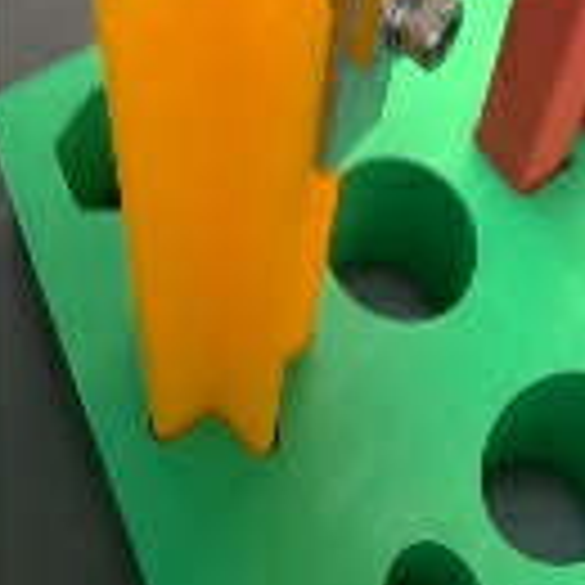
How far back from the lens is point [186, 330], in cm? 17.4 cm
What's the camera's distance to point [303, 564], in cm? 19.9 cm
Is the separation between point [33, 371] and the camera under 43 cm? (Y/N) Y
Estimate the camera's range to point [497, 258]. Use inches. 9.4 in
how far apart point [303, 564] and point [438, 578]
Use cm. 4.3 cm
